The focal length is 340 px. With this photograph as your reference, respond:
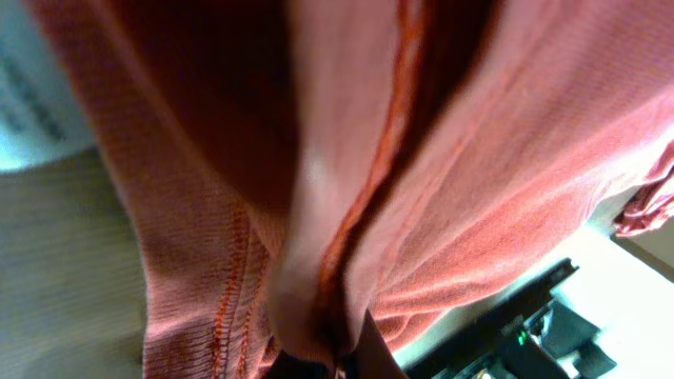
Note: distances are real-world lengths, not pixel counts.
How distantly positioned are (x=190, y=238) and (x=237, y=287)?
0.072 ft

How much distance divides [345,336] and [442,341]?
11.76 inches

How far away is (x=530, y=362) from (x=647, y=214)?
27.8 cm

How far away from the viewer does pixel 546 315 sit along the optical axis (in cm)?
41.7

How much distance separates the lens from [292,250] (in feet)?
0.270

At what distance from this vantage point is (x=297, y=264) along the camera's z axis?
0.278 ft

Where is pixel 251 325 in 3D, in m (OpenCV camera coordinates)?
(-0.024, 0.038, 0.094)

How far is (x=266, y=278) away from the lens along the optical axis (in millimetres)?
86

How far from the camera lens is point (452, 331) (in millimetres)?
330

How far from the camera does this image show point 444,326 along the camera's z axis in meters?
0.305

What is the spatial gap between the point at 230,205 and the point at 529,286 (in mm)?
436

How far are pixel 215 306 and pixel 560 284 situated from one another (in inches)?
19.06

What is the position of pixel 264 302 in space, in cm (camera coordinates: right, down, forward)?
(-2.0, 3.0, 9.1)

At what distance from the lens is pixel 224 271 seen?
7.7cm

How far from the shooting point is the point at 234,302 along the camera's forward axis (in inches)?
3.34

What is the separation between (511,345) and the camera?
1.210 ft

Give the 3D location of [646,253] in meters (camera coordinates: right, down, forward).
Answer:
(0.614, 0.127, 0.675)
